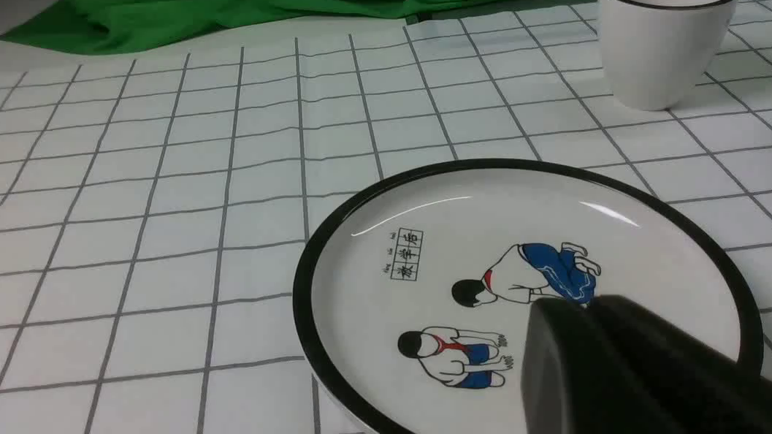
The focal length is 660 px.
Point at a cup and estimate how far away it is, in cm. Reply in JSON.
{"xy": [657, 55], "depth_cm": 39.8}
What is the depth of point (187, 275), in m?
0.347
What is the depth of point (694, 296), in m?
0.288
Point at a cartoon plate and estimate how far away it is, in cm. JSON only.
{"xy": [472, 237], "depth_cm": 33.6}
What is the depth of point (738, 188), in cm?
36.1
